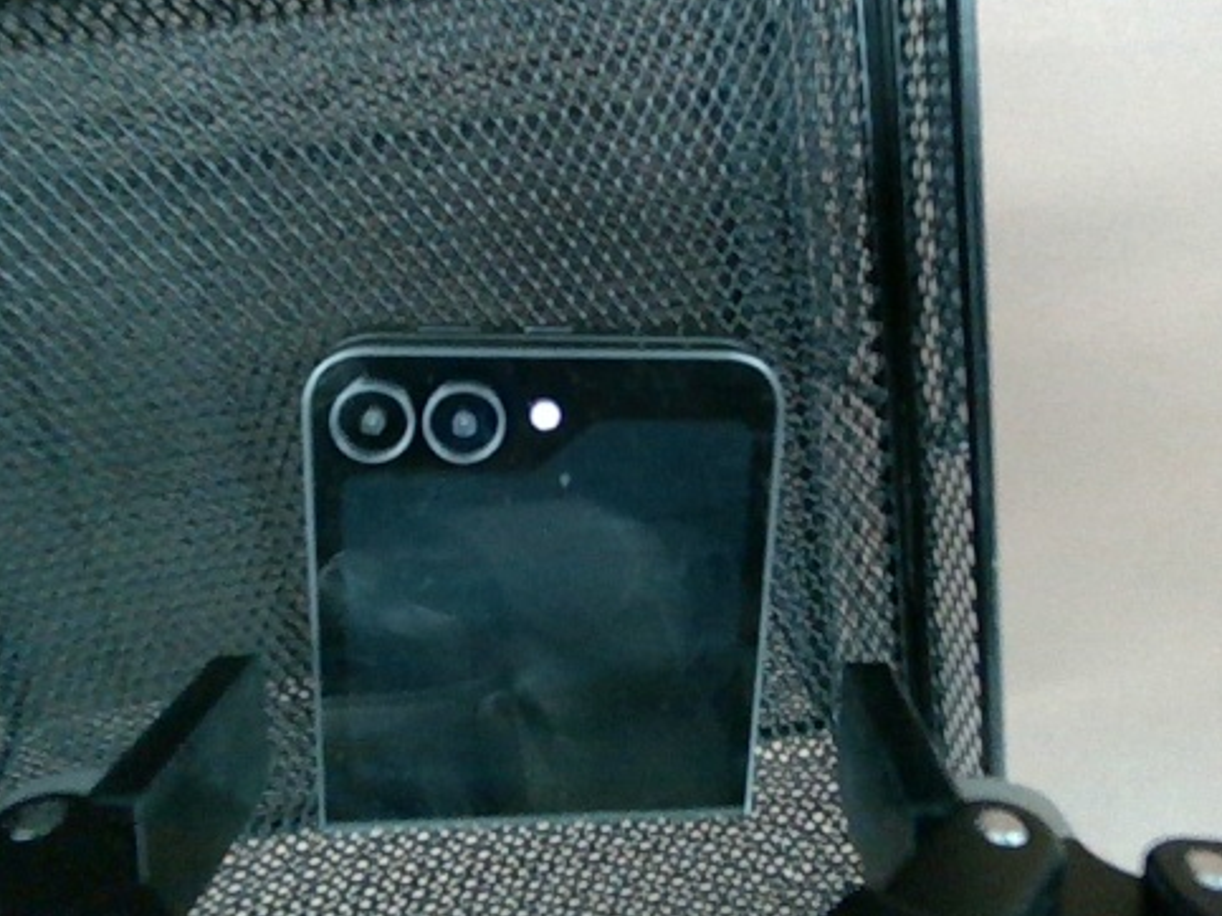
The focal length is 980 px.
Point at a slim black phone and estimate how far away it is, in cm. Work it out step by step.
Pixel: (537, 514)
Edges: (309, 580), (767, 580)
Size in pixels = 767 - 309 = 458 px
Physical size ≈ 7.2 cm
Depth = focal length · physical size / size in pixels = 980 · 7.2 / 458 = 15.4 cm
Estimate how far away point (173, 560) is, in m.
0.285
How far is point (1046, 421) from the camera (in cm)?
31.8
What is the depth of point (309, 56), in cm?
26.5
